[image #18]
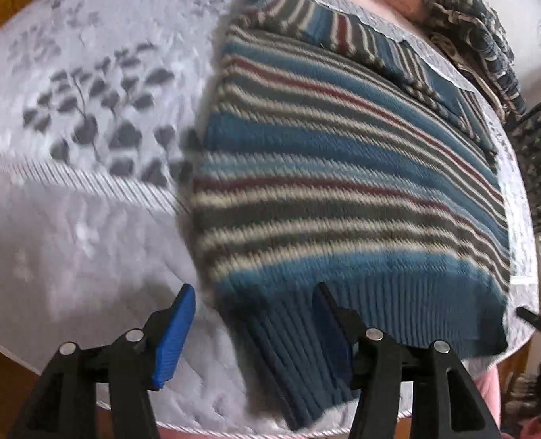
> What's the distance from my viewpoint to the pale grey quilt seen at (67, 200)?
12.9 cm
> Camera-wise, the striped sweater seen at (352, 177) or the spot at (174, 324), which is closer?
The spot at (174, 324)
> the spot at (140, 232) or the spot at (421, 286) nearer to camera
The spot at (140, 232)
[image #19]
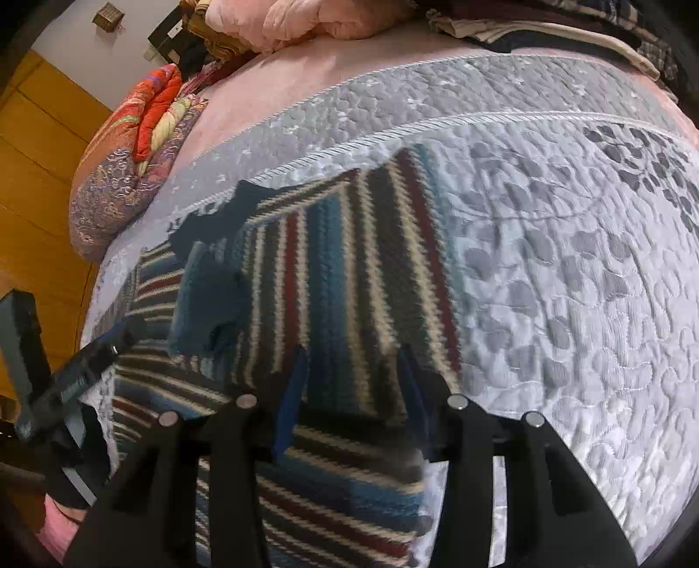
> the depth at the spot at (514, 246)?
15.4 cm
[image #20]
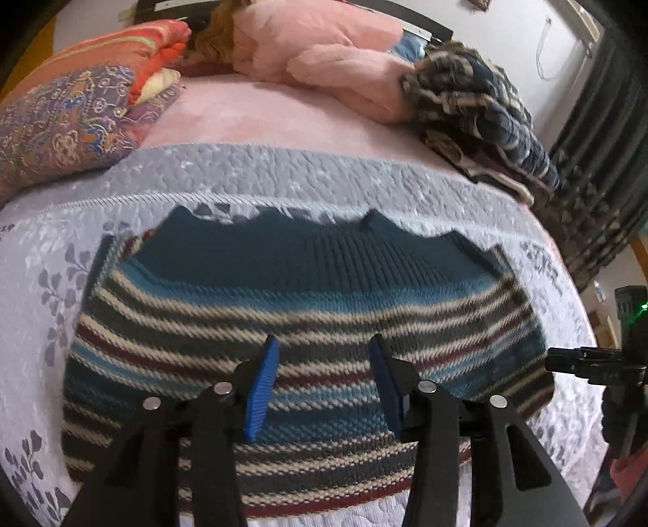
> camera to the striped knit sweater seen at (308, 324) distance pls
18.9 cm
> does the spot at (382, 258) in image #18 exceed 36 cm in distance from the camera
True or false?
False
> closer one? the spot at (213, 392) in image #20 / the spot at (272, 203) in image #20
The spot at (213, 392) in image #20
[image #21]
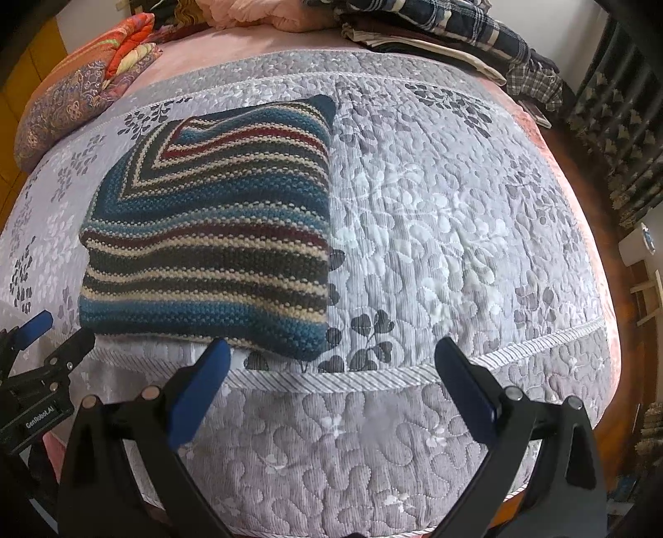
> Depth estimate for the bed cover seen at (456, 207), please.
27.5 cm
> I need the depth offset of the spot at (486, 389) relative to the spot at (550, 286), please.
-16.7 cm
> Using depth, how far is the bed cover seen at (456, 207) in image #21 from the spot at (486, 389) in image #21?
25.3 cm
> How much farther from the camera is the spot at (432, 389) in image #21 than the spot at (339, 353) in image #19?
3.8 cm
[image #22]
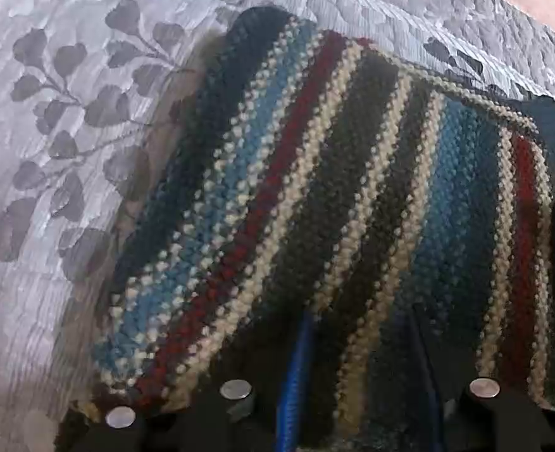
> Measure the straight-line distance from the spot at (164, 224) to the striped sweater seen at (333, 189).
5.8 cm
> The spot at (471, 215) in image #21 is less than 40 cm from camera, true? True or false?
True
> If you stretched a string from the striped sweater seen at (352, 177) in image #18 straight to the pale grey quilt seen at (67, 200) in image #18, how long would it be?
22.2 cm
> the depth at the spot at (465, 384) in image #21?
8.4 cm
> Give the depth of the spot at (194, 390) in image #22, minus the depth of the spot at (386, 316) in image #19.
-5.3 cm
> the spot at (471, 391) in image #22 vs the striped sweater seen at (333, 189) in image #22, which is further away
The striped sweater seen at (333, 189) in image #22
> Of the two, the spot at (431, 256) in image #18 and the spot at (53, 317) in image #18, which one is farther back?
The spot at (431, 256) in image #18
